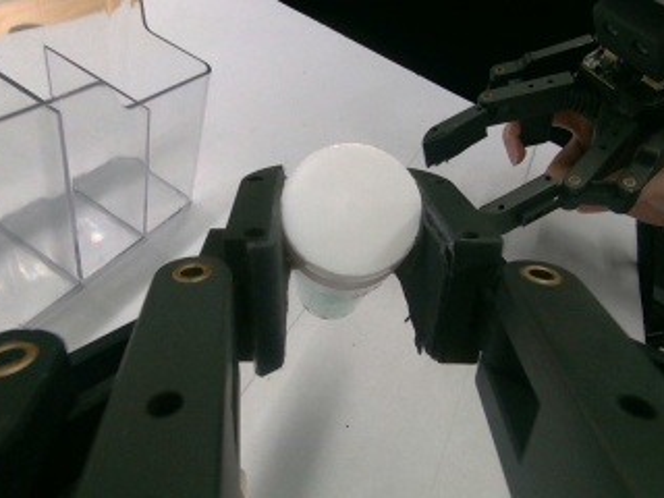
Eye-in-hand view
(1) If I drew a straight line from pixel (x=445, y=451) to the container seen at (x=28, y=175), how long would it be?
Solution: I'd say 8.1 inches.
(2) At what distance from the camera does the container seen at (x=28, y=175) appear?
Solution: Around 5.7 inches.
(3) Need to know how much deeper pixel (x=262, y=117) is than pixel (x=472, y=310).
Solution: About 10.2 inches further away.
(4) Need depth of pixel (x=335, y=94) from the camera.
Solution: Maybe 16.2 inches.
(5) is pixel (x=579, y=391) more distant from the lens than pixel (x=445, y=451)
Solution: No.
(6) I need to know if pixel (x=376, y=333) is closer than 8 inches to the camera.
Solution: No.
(7) So how far away from us is pixel (x=308, y=432) in this picture?
Solution: The camera is 7.7 inches from pixel (x=308, y=432).
